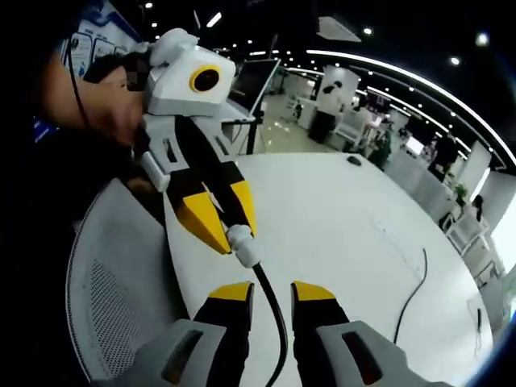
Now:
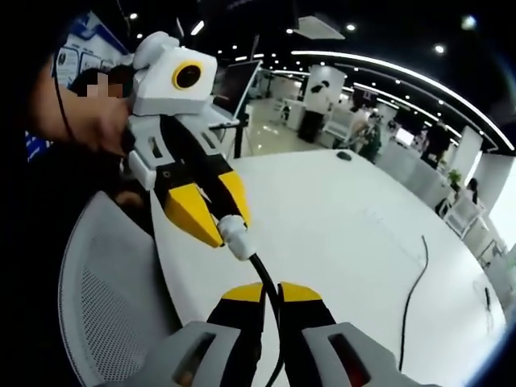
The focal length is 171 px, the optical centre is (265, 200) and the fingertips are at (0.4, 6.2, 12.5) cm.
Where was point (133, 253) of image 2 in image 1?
[143, 240]
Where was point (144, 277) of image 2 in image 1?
[153, 267]
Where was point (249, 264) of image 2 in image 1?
[252, 271]
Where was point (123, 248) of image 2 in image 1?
[135, 237]
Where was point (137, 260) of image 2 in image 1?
[147, 248]
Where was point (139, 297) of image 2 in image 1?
[148, 286]
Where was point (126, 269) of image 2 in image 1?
[136, 258]
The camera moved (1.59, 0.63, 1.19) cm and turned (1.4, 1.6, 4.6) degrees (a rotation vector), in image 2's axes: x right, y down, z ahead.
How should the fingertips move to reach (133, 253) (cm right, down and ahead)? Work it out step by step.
Match in image 1: (143, 240)
Lens distortion: too large to triangulate
Estimated depth ≈ 23.0 cm
Right of the camera ≈ -24.0 cm
Down from the camera ≈ 9.7 cm
From the fingertips = (right, down, depth) - fingertips = (-24.0, 9.7, 23.0) - (0.4, 6.2, 12.5) = (-24.4, 3.5, 10.5) cm
Between the fingers? no
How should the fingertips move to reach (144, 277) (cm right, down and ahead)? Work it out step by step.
Match in image 1: (153, 267)
Lens distortion: too large to triangulate
Estimated depth ≈ 22.3 cm
Right of the camera ≈ -21.4 cm
Down from the camera ≈ 13.8 cm
From the fingertips = (right, down, depth) - fingertips = (-21.4, 13.8, 22.3) - (0.4, 6.2, 12.5) = (-21.8, 7.6, 9.8) cm
Between the fingers? no
